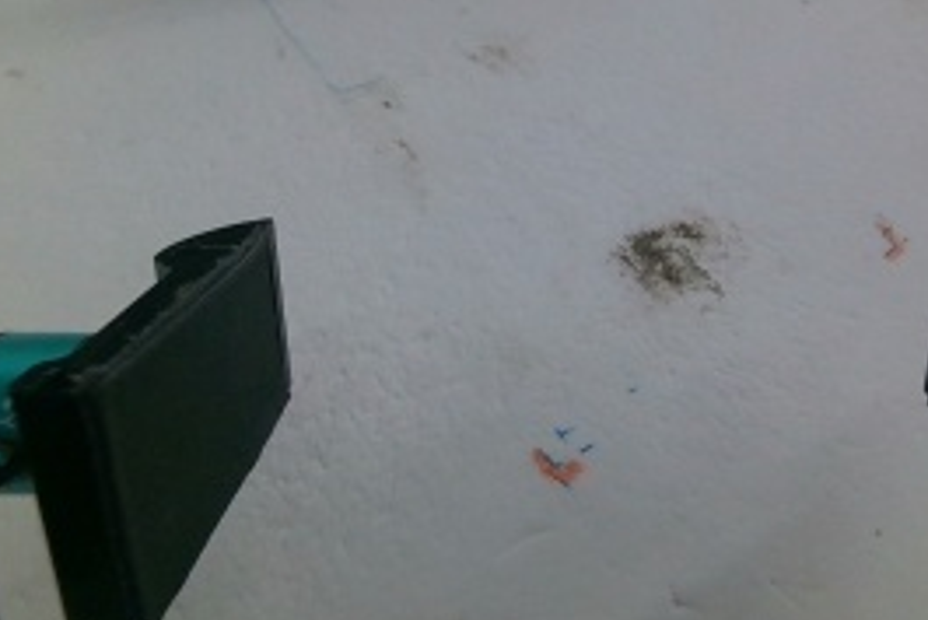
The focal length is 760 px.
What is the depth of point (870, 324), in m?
0.164
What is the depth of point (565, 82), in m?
0.200
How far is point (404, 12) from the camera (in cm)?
20.9
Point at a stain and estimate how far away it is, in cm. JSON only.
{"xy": [663, 250], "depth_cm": 16.9}
